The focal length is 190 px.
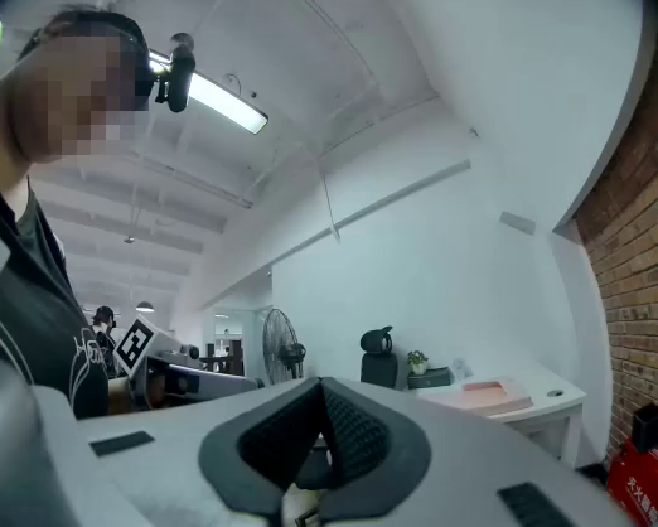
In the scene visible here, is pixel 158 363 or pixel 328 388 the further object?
pixel 158 363

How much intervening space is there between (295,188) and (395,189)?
1.329 metres

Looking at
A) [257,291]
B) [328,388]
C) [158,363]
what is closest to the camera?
[328,388]

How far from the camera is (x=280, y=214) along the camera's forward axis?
2.368 meters

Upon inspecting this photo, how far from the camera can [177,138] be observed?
1833 mm

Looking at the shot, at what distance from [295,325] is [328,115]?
7.392 ft

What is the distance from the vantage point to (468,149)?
1.129 meters

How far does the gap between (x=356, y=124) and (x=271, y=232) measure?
1.637 m

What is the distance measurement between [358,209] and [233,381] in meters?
1.615

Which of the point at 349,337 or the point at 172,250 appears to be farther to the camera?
the point at 172,250

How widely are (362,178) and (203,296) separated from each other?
386.7 centimetres

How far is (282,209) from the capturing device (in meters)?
2.364

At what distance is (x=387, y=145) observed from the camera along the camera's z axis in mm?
1599

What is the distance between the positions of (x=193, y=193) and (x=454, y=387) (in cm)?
390.8

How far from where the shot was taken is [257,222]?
2.708m

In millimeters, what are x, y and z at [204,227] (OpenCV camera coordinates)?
(-2393, -730, 3277)

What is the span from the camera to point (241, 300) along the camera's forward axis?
338.2cm

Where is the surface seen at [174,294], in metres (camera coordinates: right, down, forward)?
(-4.549, 0.835, 4.612)

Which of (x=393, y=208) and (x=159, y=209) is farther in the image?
(x=159, y=209)

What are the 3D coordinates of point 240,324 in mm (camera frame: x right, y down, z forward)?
(-1842, 1247, 3574)

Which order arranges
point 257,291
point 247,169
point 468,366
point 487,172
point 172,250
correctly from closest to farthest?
point 468,366, point 487,172, point 247,169, point 257,291, point 172,250

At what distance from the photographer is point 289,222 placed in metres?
2.202

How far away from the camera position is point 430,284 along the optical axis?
1.160 metres
